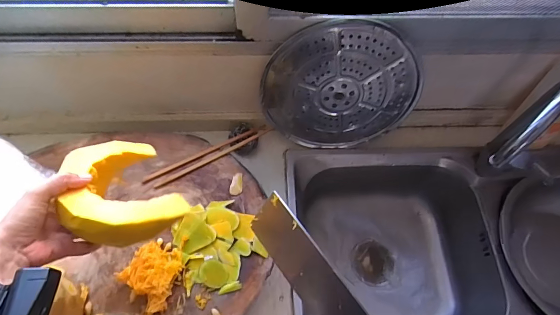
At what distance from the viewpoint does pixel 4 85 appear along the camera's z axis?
0.70m

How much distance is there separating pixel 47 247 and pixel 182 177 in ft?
0.82

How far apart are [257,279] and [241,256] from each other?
43 millimetres

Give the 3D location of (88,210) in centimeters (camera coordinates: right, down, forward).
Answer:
(-20.9, 5.8, 37.4)

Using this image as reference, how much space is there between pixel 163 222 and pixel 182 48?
0.990 ft

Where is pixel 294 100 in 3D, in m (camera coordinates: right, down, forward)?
(0.028, -0.106, 0.642)

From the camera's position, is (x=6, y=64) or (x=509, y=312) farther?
(x=6, y=64)

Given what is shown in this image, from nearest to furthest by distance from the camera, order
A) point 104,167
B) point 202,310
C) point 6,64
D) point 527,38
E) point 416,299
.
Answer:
point 104,167 < point 202,310 < point 527,38 < point 6,64 < point 416,299

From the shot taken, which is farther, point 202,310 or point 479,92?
point 479,92

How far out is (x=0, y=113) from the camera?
0.72 metres

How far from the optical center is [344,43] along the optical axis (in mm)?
553

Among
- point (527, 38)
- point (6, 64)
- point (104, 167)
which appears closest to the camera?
point (104, 167)

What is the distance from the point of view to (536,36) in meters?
0.56

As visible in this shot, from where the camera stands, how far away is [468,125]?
2.559 ft

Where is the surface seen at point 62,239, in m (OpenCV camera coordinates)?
(-0.258, 0.097, 0.408)

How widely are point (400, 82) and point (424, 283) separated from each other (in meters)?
0.49

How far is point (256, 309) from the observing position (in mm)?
594

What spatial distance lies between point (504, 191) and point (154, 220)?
2.269ft

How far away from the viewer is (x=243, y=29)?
1.743ft

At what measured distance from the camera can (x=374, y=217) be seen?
2.971ft

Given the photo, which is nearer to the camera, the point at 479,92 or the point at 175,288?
the point at 175,288

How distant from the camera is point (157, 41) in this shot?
21.91 inches

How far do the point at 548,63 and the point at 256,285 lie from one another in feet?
2.15
